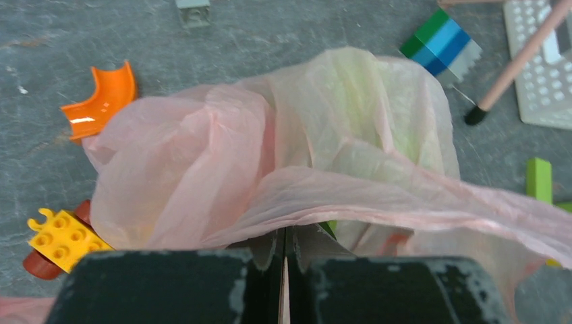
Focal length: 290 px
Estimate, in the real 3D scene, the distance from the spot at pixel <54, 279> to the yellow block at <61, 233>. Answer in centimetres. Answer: Around 4.8 cm, point to point.
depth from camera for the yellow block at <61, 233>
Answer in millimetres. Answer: About 223 mm.
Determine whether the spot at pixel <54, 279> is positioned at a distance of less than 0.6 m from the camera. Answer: Yes.
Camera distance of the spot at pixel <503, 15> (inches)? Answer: I'd estimate 17.1 in.
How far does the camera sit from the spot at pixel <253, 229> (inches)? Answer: Depth: 3.8 in.
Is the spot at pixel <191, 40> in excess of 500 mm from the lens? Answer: No.
